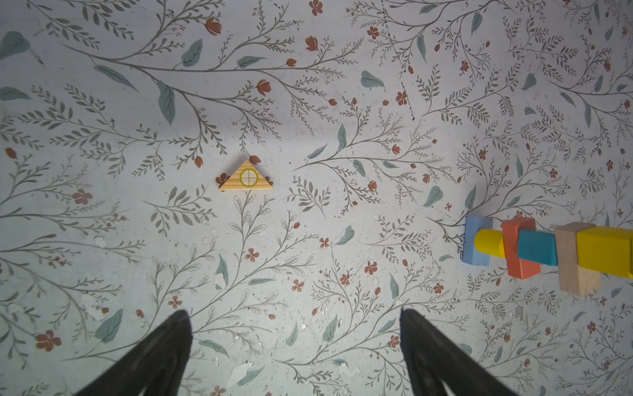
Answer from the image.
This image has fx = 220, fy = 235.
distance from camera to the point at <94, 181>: 21cm.
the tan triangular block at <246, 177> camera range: 23cm.
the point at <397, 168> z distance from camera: 28cm.
